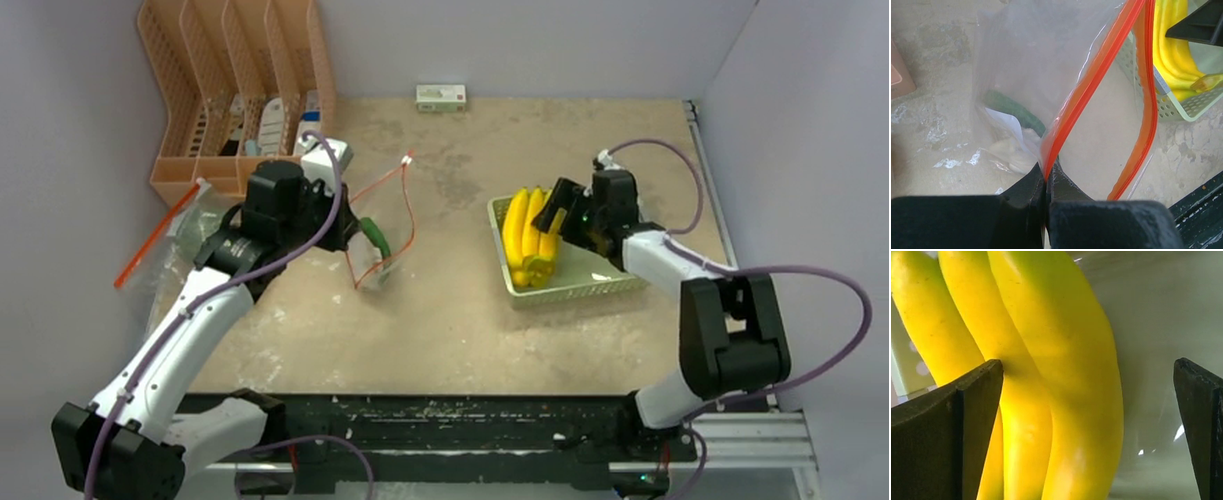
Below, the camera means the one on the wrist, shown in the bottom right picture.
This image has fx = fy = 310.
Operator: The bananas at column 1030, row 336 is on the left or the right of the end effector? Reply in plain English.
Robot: It's left for the bananas at column 1030, row 336.
